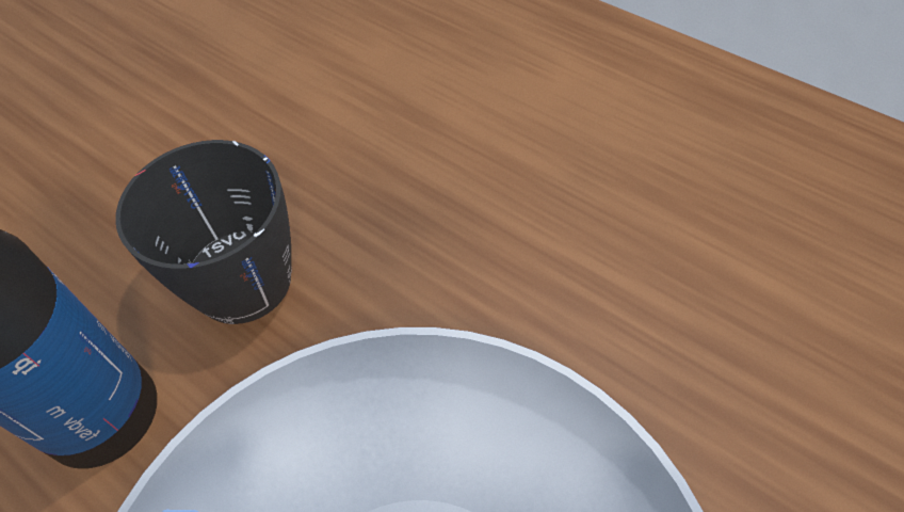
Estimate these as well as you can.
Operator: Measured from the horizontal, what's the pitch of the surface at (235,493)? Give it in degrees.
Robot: 40
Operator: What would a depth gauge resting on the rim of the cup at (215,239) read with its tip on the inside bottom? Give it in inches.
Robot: 1.8
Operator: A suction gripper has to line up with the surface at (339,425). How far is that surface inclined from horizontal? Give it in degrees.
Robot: 40
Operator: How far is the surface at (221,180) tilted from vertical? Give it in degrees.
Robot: 8
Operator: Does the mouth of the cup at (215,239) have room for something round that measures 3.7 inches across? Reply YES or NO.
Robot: NO
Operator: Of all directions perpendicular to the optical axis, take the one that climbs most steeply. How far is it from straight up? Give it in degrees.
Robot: 56
